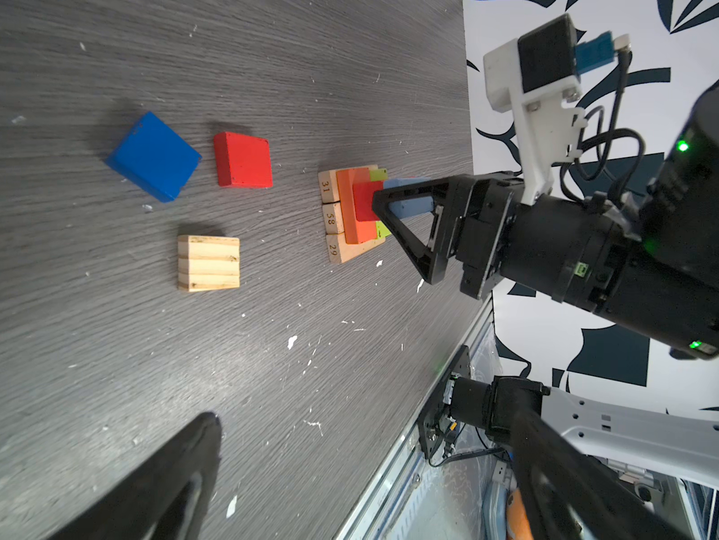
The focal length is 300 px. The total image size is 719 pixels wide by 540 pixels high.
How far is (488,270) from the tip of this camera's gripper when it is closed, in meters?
0.121

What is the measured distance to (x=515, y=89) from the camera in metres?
0.162

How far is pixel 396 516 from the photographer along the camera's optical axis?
376mm

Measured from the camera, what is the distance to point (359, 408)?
1.035 feet

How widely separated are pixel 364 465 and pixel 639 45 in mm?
705

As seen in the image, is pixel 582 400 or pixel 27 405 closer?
pixel 27 405

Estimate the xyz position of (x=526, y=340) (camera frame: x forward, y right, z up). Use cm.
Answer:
(71.2, 39.4, -15.3)

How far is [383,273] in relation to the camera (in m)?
0.344

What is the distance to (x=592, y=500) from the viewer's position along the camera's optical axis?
64 millimetres

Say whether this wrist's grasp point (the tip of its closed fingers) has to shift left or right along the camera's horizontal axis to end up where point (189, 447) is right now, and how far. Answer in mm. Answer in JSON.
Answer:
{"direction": "left", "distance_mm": 45}

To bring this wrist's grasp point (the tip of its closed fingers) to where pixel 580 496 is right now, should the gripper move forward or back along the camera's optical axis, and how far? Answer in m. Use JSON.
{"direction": "back", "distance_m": 0.029}

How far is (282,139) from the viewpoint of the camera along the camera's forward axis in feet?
0.739

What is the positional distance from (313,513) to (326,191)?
0.852 feet

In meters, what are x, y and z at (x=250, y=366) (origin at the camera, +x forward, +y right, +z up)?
(0.213, -0.075, -0.062)

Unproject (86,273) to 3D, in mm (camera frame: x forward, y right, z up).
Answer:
(140, -126, -1)

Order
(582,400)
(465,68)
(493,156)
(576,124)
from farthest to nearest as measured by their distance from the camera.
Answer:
(493,156) > (465,68) > (582,400) > (576,124)

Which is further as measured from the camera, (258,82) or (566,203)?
(258,82)

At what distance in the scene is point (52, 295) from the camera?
0.434ft

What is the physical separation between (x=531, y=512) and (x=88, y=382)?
0.184 meters

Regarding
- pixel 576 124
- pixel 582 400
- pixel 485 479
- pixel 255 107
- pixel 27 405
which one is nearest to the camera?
pixel 27 405

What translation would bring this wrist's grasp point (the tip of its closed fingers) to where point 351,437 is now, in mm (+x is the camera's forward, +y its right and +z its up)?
(211, -7, -108)

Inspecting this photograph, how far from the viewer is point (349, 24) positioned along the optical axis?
282mm

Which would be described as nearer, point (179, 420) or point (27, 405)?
point (27, 405)

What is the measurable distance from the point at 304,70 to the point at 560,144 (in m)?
0.194

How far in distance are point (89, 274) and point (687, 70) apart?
29.86 inches

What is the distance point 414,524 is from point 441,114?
55.1cm

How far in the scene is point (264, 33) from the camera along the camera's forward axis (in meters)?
0.208
